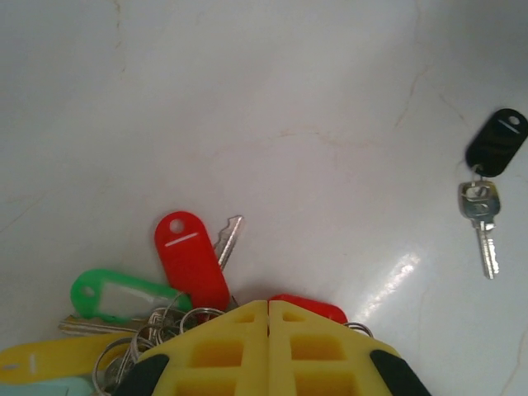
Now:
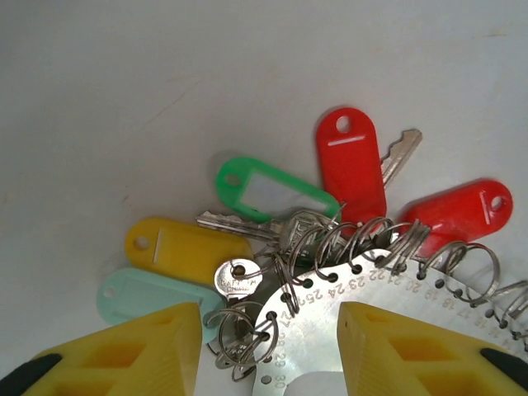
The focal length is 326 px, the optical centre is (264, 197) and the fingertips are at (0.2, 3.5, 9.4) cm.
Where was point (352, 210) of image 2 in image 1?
[199, 298]
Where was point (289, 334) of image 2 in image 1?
out of view
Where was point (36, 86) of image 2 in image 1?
out of view
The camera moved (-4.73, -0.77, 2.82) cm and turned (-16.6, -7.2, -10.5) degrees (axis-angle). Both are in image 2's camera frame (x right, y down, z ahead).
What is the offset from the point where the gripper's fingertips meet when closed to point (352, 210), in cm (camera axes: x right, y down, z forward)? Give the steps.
Same point in image 1: (199, 298)
Lens distortion: small
Without the rotation = (199, 298) rotated by (16.6, 7.2, 10.5) degrees = (235, 191)
Shift in x = 235 - 352 = -117 px
Pixels from centre = 235 - 264 = -29 px
Depth = (focal length * move right - pixels from centre * move ahead) / shift = (326 * (-4.73) - (-29) * 2.82) / (-117) = (-1541.98 - (-81.78)) / (-117) = -1460.2 / (-117) = 12.5 cm
Right of the camera = (x - centre x) * depth / focal length = (352 - 264) * 12.5 / 326 = 3.4 cm
Down from the camera = (y - centre y) * depth / focal length = (210 - 197) * 12.5 / 326 = 0.5 cm
From the fingertips = (right, down, depth) - fingertips = (3.4, 0.5, 12.5) - (0.2, 3.5, 9.4) = (3.2, -3.0, 3.1) cm
If I closed now, would that point be between the fingertips? no
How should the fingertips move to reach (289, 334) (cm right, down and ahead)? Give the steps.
Same point in image 1: out of view, so can't triangulate
Estimated depth: about 12.6 cm
Right of the camera = (x - centre x) * depth / focal length = (289 - 264) * 12.6 / 326 = 1.0 cm
Down from the camera = (y - centre y) * depth / focal length = (334 - 197) * 12.6 / 326 = 5.3 cm
From the fingertips = (right, down, depth) - fingertips = (1.0, 5.3, 12.6) - (0.2, 3.5, 9.4) = (0.8, 1.8, 3.2) cm
If I closed now, would that point be between the fingertips? no
